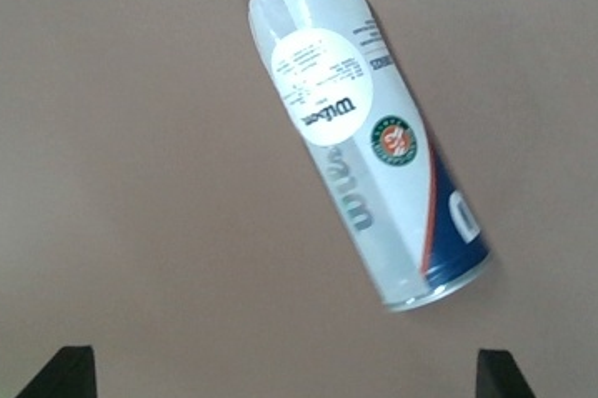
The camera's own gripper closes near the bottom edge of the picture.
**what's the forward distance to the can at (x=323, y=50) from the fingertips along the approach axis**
22.6 centimeters

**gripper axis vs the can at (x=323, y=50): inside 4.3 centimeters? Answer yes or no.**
no

